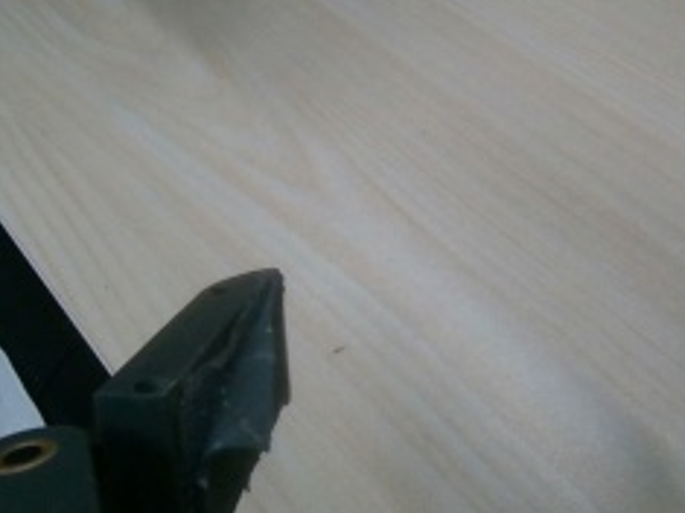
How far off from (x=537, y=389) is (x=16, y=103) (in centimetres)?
17.2

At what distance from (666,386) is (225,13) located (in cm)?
17.3

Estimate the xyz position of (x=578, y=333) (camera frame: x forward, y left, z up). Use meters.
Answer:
(0.132, -0.051, -0.017)

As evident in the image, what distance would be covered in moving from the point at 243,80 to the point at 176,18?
1.59 inches

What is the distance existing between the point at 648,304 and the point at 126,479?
0.112m

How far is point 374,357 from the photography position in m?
0.139

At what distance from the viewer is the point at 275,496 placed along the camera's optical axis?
0.127 m

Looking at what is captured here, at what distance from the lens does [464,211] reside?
0.155m

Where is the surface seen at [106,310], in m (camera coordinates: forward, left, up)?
(0.158, 0.054, -0.013)

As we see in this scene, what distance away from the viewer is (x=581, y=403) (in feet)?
0.407

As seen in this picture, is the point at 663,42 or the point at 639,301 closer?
the point at 639,301

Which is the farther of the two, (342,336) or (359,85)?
(359,85)

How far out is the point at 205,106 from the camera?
191mm

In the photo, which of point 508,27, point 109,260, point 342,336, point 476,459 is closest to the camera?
point 476,459

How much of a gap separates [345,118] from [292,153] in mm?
18

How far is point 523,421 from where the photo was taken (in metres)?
0.125

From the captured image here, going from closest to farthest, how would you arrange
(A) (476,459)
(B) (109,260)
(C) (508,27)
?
(A) (476,459), (B) (109,260), (C) (508,27)

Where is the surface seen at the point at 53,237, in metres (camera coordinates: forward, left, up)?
(0.174, 0.071, 0.005)

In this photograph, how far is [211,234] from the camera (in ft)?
0.541

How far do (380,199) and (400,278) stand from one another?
0.024 meters

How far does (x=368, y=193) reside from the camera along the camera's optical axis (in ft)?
0.534

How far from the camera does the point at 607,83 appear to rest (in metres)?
0.169

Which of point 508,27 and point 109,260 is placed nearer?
point 109,260
